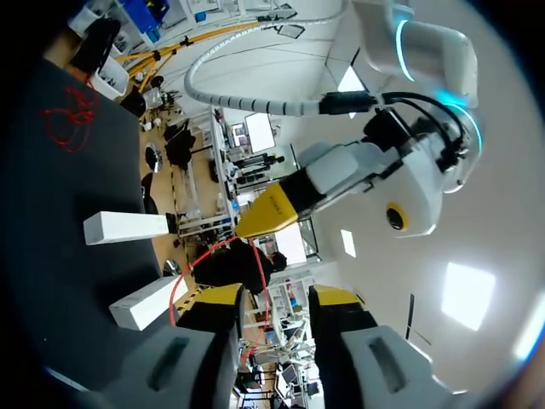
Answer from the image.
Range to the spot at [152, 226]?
1.4 ft
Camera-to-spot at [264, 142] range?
7.8 ft
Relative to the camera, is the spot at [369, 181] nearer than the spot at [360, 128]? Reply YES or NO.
YES
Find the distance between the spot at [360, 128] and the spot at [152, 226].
8.4 ft
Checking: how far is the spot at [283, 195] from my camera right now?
0.4 ft
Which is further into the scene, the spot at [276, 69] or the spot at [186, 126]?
the spot at [276, 69]
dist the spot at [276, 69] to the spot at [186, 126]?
6.1 ft
